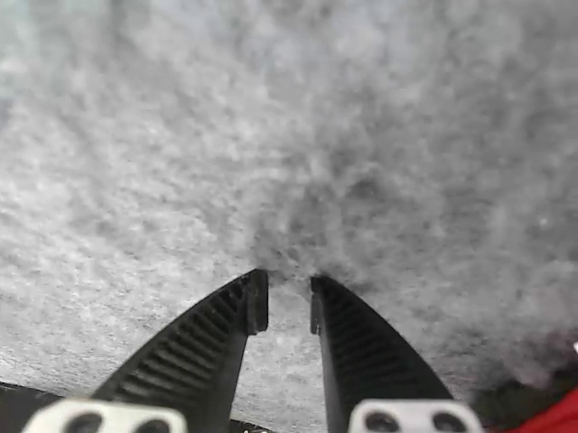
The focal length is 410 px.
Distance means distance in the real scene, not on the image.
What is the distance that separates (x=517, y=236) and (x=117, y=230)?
3.71 inches

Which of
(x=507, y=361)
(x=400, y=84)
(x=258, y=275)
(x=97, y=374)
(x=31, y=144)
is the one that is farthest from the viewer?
(x=97, y=374)

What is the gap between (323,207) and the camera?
0.088m

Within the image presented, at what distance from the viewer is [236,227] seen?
0.098m

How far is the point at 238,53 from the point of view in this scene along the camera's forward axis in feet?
0.208

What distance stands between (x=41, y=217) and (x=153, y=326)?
0.199 ft

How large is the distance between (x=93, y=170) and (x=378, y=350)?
0.074 metres

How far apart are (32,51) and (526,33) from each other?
0.077 metres

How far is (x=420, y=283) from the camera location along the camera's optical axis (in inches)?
4.12

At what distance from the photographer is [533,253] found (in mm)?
89

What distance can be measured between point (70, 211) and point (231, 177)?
0.046m

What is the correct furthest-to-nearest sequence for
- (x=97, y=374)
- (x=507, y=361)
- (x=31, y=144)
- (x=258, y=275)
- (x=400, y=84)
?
(x=97, y=374), (x=507, y=361), (x=258, y=275), (x=31, y=144), (x=400, y=84)

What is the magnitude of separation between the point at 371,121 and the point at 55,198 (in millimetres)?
77

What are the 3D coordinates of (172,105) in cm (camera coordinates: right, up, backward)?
(-2.2, 2.0, -7.3)

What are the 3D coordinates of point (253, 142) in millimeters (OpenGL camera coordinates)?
(-8, 14, -77)

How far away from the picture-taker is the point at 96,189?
94 millimetres

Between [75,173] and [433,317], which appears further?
[433,317]

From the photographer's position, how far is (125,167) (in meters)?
0.086

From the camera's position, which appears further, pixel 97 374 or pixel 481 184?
pixel 97 374

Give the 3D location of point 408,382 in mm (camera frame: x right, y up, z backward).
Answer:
(23, -34, -84)

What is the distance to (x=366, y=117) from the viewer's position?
0.069m

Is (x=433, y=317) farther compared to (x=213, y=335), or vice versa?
(x=433, y=317)

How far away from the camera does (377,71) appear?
0.062m
